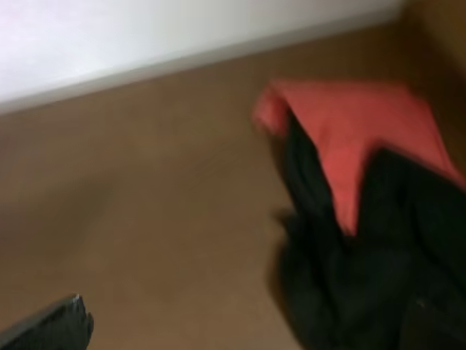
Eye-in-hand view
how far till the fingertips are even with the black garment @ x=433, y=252 ~21.8 centimetres
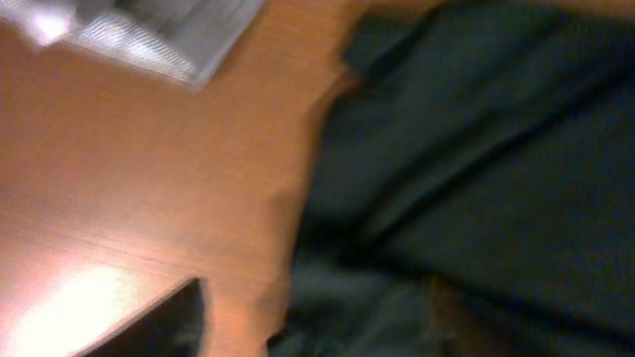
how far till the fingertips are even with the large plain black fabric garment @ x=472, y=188 ~12.1 centimetres
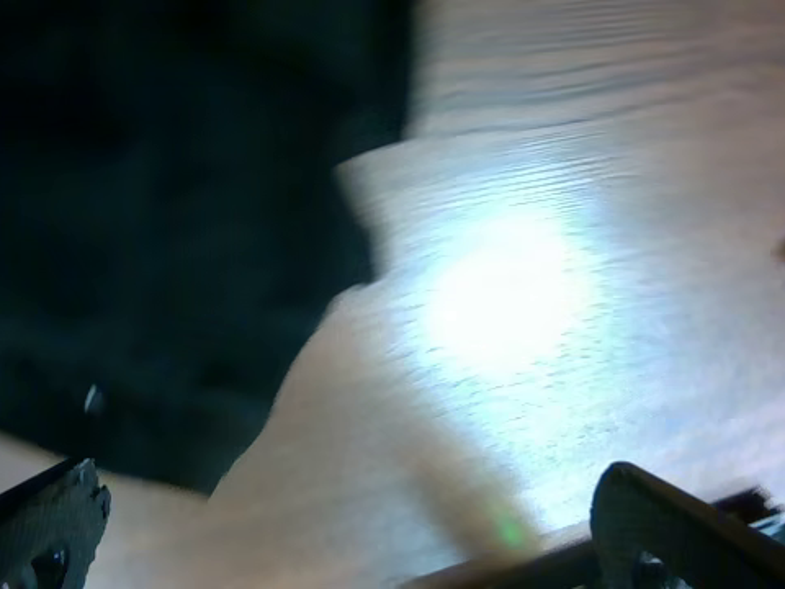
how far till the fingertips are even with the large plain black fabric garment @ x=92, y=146 ~9.5 centimetres
